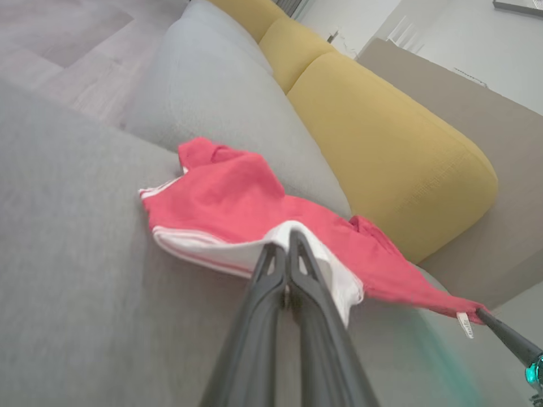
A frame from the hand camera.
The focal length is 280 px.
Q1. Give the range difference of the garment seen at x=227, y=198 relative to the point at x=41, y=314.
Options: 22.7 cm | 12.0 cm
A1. 12.0 cm

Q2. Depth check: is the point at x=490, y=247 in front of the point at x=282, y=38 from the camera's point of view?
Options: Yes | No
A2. Yes

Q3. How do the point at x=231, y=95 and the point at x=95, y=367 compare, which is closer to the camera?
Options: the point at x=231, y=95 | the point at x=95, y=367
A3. the point at x=95, y=367

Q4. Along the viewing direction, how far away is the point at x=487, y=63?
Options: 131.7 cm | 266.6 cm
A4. 131.7 cm

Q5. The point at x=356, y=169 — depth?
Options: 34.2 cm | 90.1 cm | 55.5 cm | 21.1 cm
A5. 90.1 cm

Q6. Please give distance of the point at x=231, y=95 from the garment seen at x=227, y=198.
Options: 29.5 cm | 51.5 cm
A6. 51.5 cm

